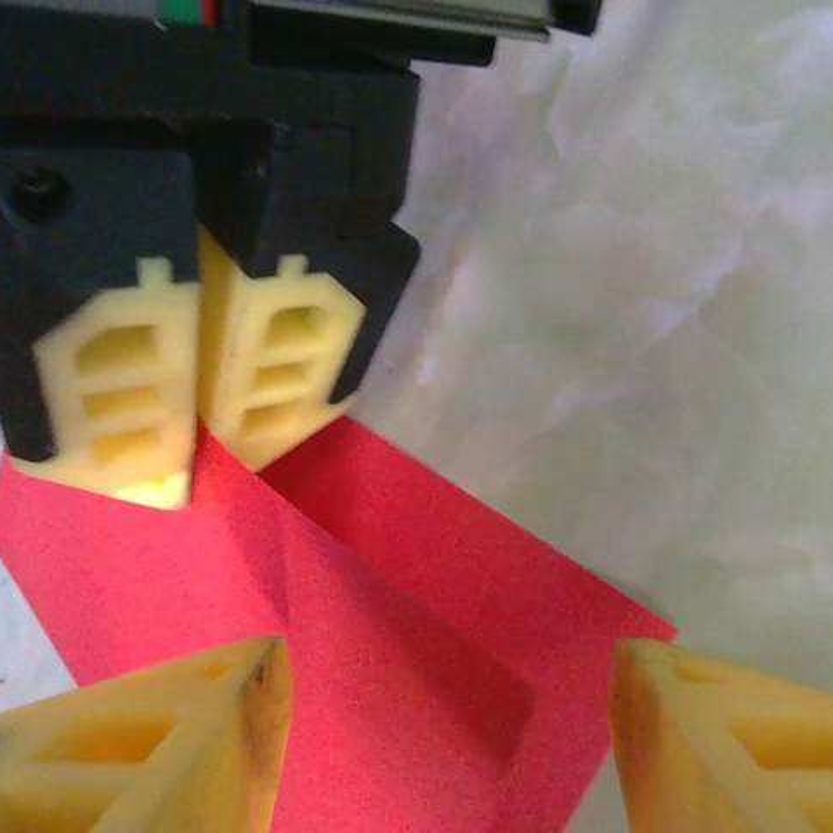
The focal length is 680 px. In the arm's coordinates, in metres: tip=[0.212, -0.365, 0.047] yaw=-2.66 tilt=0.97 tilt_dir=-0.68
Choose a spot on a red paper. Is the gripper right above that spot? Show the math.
Red paper: at (431, 582)
Going straight down, the gripper lands at: (538, 637)
Error right in the picture: about -0.023 m
Error up in the picture: about 0.011 m
Picture right, in the arm's axes = (cos(yaw), sin(yaw)) = (cos(-2.66), sin(-2.66)) = (-0.886, -0.463)
Picture up, in the arm's axes = (-sin(yaw), cos(yaw)) = (0.463, -0.886)
Move = error right * picture right + error up * picture up = -0.023 * (-0.886, -0.463) + 0.011 * (0.463, -0.886) = (0.025, 0.001) m
Target = tip + move = (0.212, -0.365) + (0.025, 0.001) = (0.237, -0.364) m
Distance to move = sqrt(0.025^2 + 0.001^2) = 0.025 m
Lined up (within 0.02 m)? 0.025 >= 0.02, so no
